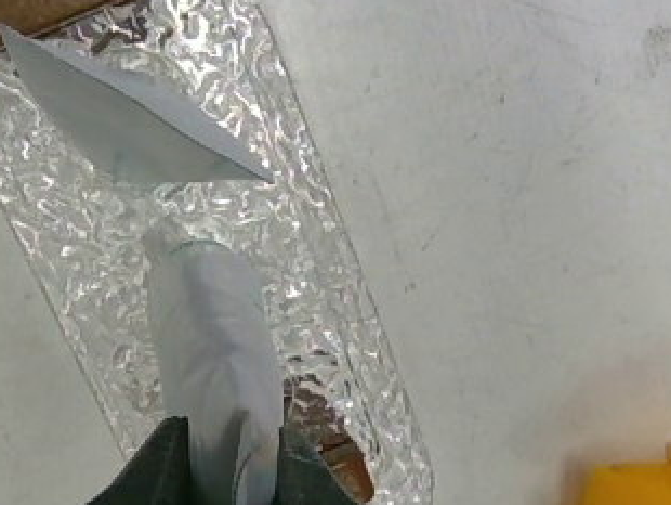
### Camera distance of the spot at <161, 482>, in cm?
10.6 centimeters or so.

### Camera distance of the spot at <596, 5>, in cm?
35.1 centimeters or so.

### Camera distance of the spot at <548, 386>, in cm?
37.7 centimeters or so.

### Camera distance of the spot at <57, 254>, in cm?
31.7 centimeters or so.

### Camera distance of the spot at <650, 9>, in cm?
35.6 centimeters or so.

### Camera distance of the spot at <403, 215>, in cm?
34.8 centimeters or so.

